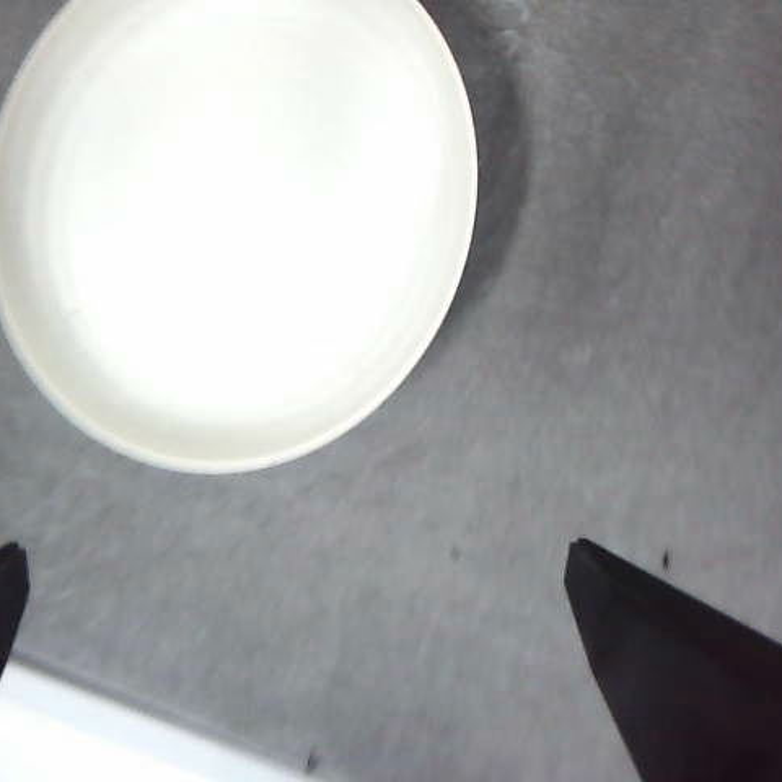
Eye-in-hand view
Which horizontal and vertical shift centers the end effector on the white plate at column 232, row 220 (inches)?
=> left: 1.1 and up: 1.0
How much approach distance remains between the fingertips and the white plate at column 232, row 220 (inches)? Digits only.
=> 8.2
